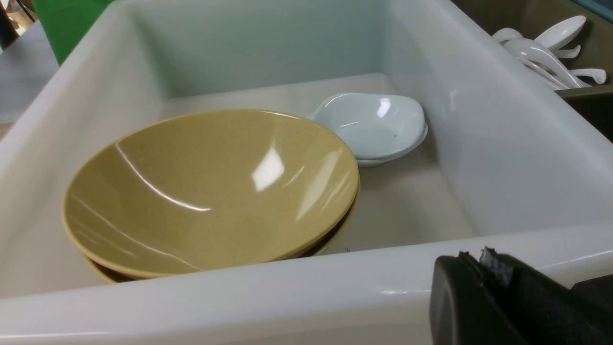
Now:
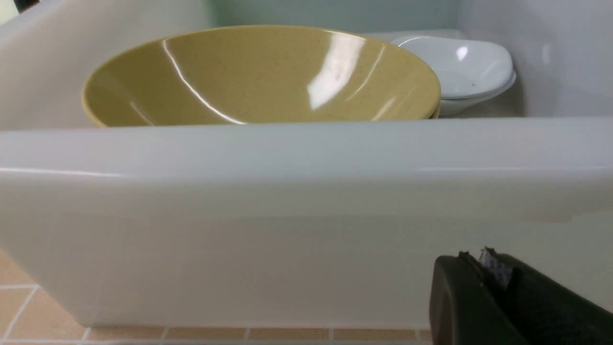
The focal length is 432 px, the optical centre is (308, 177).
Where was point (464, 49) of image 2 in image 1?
[384, 103]
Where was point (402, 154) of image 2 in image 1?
[317, 293]
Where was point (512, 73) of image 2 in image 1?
[424, 126]
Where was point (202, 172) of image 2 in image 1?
[177, 329]
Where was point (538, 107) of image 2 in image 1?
[449, 158]
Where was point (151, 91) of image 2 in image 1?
[115, 196]
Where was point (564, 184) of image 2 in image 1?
[425, 302]
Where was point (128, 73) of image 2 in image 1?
[93, 185]
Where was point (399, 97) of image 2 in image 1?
[329, 176]
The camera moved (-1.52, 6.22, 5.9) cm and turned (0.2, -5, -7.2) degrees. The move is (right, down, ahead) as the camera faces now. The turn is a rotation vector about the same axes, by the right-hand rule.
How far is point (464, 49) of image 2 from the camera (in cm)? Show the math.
In image 1: (384, 103)
Lens distortion: small
With the camera's turn undone = (384, 103) rotated by (-0.2, 5, 7.2) degrees = (432, 116)
Disparity in y = 116 - 49 = 67 px
Pixels from centre = 116 - 177 = -61 px
Depth = (focal length * move down - pixels from centre * move ahead) / disparity = (432 * 6.22 - (-61) * 5.9) / 67 = (2687.04 - (-359.9)) / 67 = 3046.94 / 67 = 45.5 cm
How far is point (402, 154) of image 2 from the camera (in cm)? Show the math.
In image 1: (317, 293)
Lens distortion: small
With the camera's turn undone = (317, 293) rotated by (-0.2, 5, 7.2) degrees = (340, 298)
Disparity in y = 298 - 154 = 144 px
Pixels from centre = 298 - 177 = 121 px
Depth = (focal length * move down - pixels from centre * move ahead) / disparity = (432 * 6.22 - 121 * 5.9) / 144 = (2687.04 - 713.9) / 144 = 1973.14 / 144 = 13.7 cm
